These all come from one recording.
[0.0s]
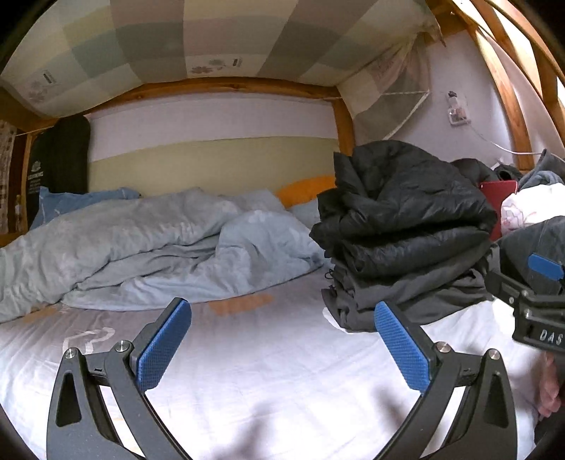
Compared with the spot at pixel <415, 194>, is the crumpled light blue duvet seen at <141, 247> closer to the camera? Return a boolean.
false
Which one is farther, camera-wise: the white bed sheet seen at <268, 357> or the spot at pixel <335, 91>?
the spot at pixel <335, 91>
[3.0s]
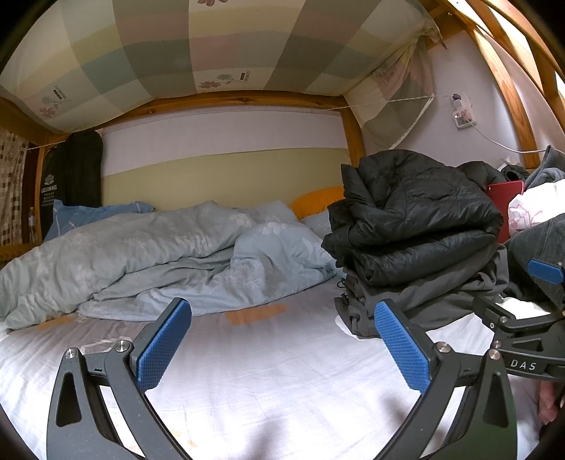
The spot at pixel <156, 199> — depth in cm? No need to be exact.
92 cm
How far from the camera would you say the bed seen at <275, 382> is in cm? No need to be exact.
21 cm
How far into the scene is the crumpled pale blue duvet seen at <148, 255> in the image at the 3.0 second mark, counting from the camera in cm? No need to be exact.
55 cm
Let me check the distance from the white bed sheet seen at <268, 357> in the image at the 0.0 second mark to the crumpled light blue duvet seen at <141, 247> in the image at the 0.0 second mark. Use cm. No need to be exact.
49 cm
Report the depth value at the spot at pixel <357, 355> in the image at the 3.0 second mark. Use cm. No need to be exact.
23 cm
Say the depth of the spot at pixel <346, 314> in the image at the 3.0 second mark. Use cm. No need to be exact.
33 cm
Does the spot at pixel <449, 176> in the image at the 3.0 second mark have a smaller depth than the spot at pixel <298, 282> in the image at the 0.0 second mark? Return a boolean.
true
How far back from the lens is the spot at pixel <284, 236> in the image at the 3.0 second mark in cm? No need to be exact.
60 cm
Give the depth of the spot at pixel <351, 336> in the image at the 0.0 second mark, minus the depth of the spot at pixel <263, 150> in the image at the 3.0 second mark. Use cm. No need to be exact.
-82 cm
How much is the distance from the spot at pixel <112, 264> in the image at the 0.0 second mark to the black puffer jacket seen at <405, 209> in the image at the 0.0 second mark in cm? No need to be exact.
67 cm
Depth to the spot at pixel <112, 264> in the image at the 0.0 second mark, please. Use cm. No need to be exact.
47 cm
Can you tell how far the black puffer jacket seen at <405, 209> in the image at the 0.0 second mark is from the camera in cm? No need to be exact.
23 cm
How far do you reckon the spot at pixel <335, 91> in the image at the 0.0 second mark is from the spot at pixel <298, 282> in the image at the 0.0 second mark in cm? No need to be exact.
120 cm
